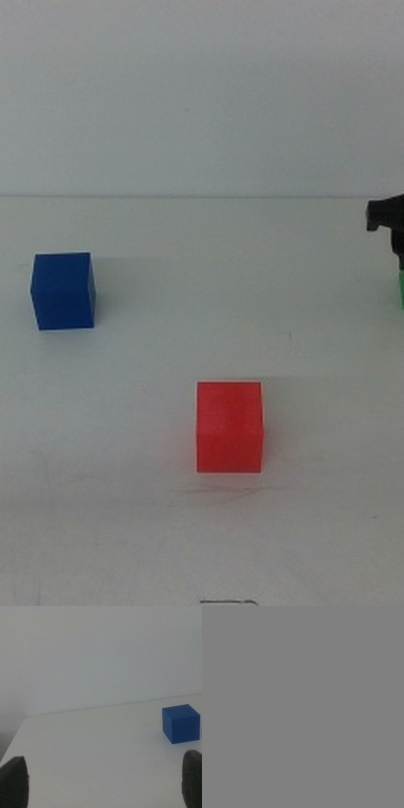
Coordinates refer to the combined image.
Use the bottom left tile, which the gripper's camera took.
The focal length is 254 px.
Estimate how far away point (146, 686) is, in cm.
61.4
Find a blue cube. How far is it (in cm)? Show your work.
Pixel: (181, 724)
Endpoints: (162, 726), (200, 721)
Size in the image = sqrt((200 - 162)^2 + (726 - 721)^2) = 38 px
True size ≈ 6.5 cm
Depth = focal length * true size / size in the image = 254 * 6.5 / 38 = 43.4 cm
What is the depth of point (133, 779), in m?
0.373
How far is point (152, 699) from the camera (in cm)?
63.1
